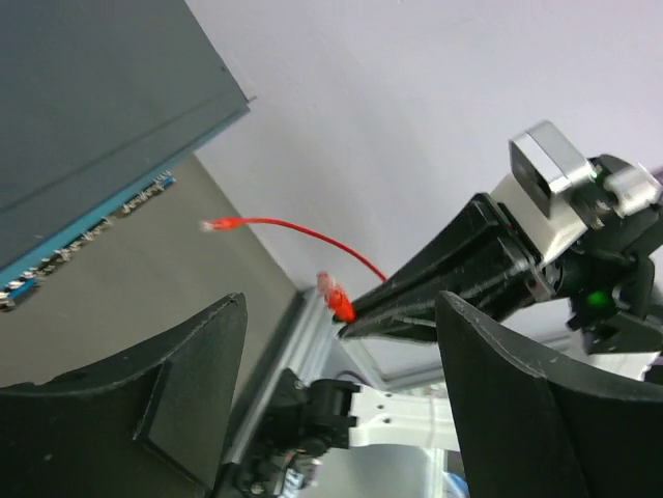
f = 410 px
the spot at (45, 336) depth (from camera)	0.40 meters
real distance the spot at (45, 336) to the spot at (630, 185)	0.50 meters
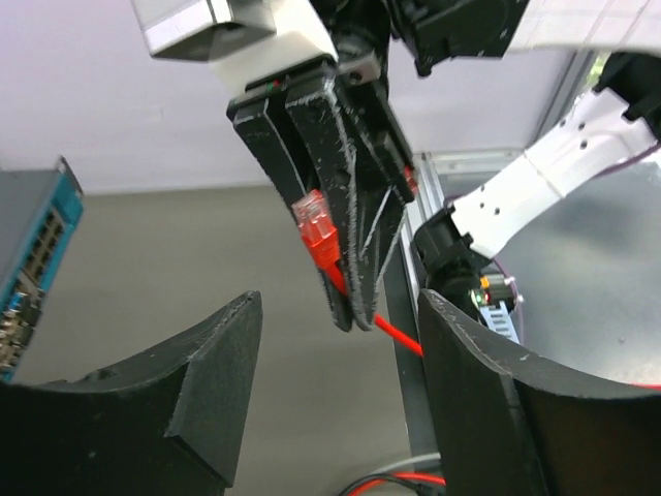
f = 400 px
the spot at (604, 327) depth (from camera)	0.56 meters
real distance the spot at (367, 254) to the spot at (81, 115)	0.67 meters
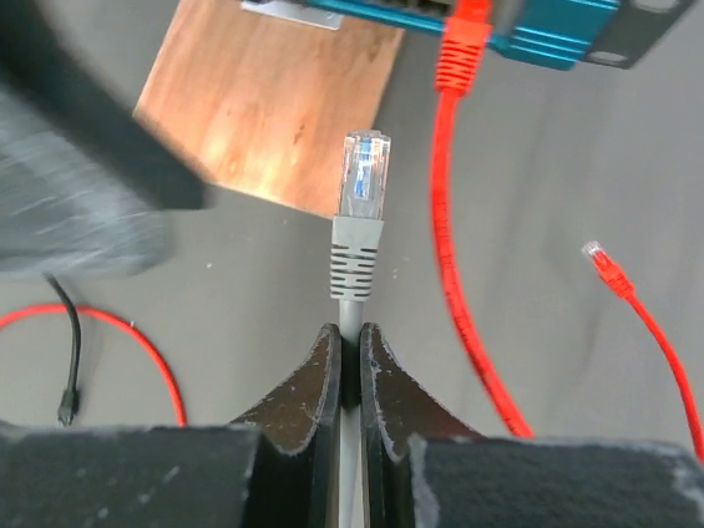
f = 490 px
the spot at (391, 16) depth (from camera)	0.18 meters
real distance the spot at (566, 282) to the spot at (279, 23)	0.36 meters
